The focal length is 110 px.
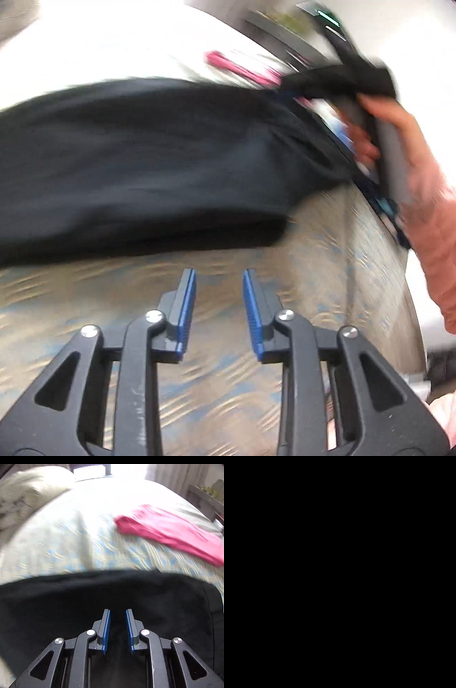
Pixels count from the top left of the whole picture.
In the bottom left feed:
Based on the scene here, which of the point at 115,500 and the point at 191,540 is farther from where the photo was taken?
the point at 115,500

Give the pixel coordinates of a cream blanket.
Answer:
[23,489]

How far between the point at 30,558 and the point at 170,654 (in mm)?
340

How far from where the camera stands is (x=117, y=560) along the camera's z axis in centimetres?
20.2

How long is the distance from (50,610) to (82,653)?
130mm

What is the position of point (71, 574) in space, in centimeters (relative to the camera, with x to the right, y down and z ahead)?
(-7.5, -0.3, 18.7)

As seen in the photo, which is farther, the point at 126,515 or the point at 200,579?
the point at 126,515

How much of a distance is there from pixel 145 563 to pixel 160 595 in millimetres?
70

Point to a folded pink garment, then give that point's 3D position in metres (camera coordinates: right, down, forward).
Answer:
[169, 532], at (0.146, -0.115, 0.229)

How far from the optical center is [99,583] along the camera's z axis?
0.559 ft

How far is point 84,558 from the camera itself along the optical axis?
0.209 m

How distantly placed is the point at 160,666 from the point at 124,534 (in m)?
0.249

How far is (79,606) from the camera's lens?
0.505 ft

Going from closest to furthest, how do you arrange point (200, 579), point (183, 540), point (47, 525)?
point (200, 579), point (183, 540), point (47, 525)

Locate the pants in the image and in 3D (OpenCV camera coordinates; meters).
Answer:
(66, 610), at (-0.073, 0.053, 0.151)

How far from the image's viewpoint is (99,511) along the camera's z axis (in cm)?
31.0

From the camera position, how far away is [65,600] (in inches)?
6.24

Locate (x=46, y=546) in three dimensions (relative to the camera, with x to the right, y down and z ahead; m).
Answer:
(-0.177, -0.083, 0.241)

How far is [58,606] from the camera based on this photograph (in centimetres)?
15.4

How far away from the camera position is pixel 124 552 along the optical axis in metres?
0.211
